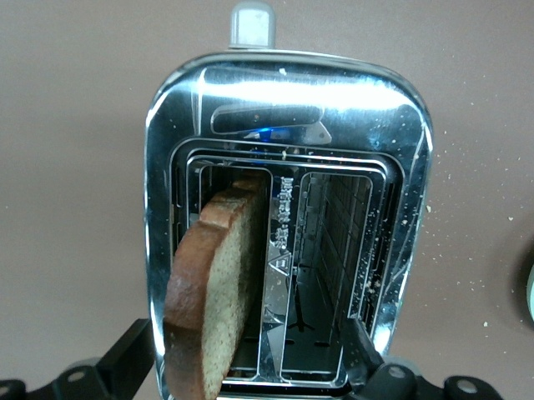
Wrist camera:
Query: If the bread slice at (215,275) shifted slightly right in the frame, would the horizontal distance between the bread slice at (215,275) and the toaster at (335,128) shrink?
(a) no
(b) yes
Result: b
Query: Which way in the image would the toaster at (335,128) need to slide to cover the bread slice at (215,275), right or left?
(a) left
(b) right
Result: a
